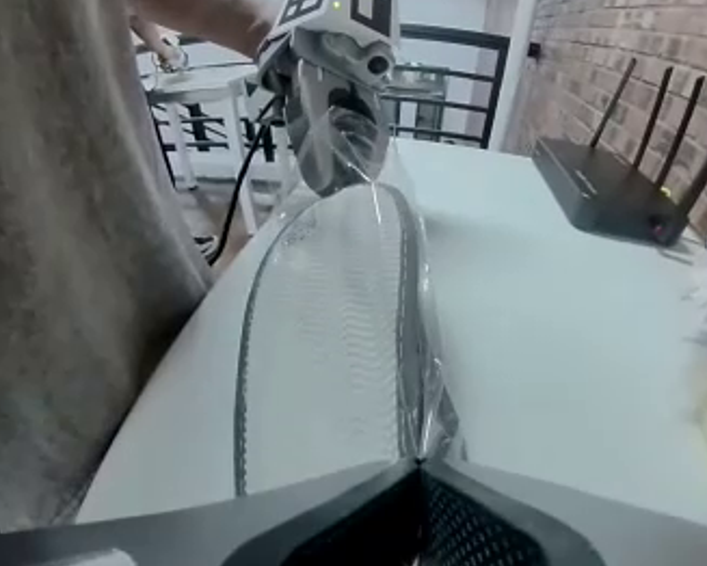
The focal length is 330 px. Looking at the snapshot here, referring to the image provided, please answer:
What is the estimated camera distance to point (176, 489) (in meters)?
0.163

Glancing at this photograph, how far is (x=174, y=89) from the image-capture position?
4.425ft

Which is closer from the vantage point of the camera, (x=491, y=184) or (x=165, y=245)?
(x=165, y=245)

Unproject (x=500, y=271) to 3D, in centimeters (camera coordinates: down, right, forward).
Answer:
(-1.3, 13.9, 28.7)

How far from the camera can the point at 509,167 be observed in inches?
18.98

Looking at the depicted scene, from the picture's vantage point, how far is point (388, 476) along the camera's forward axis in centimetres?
9.5

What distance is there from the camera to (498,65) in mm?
1405

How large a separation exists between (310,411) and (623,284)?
32.2cm

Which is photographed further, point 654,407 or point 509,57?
point 509,57

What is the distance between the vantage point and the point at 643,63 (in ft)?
1.567

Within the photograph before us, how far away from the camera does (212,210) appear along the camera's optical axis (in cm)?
214.4

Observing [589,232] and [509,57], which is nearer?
[589,232]

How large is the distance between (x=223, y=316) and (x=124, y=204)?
0.366 ft

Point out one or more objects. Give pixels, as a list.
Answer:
- footwear (329, 310)

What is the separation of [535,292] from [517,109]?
1683mm

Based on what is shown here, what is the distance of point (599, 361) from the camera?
0.200 metres

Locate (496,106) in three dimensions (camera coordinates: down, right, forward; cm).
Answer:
(-95.6, 72.1, 150.5)

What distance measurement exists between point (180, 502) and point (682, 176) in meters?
0.767
